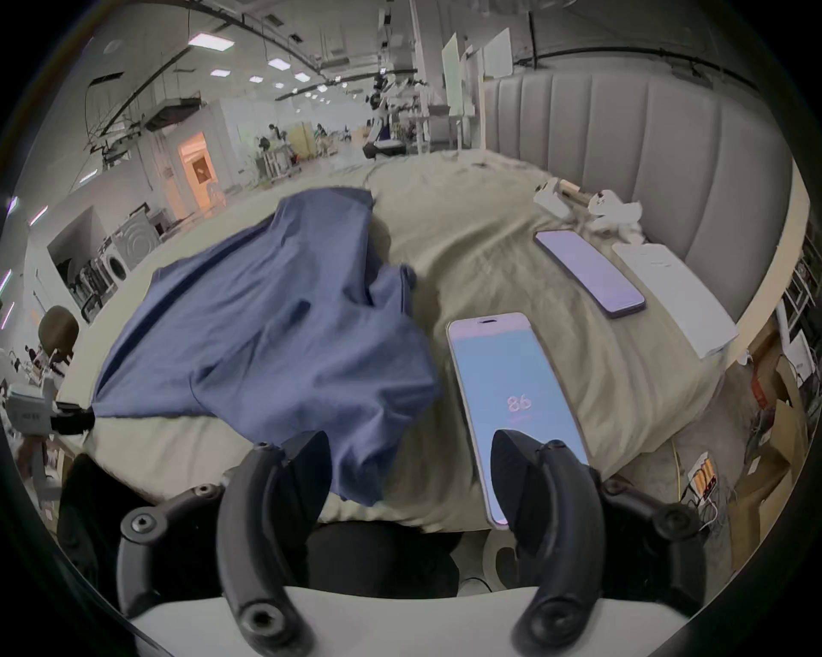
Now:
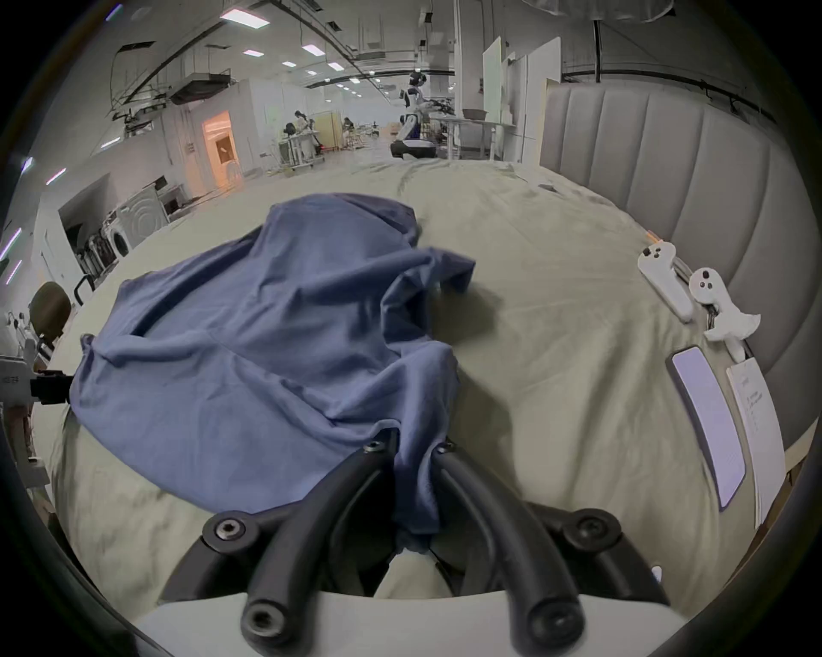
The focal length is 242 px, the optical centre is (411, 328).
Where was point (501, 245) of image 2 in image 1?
[423, 201]
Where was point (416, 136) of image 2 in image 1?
[386, 137]
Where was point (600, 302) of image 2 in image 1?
[482, 216]
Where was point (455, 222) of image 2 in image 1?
[397, 194]
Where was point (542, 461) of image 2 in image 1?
[423, 269]
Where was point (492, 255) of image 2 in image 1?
[415, 206]
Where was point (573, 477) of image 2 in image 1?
[441, 274]
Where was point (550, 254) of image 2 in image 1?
[456, 200]
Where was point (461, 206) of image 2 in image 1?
[404, 186]
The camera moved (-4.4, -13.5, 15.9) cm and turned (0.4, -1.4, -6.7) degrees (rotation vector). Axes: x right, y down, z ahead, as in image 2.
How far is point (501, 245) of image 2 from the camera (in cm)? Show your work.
Same point in image 1: (423, 201)
Lens distortion: too large to triangulate
Depth ~ 25.8 cm
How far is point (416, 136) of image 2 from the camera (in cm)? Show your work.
Same point in image 1: (386, 137)
Lens distortion: too large to triangulate
Depth ~ 314.2 cm
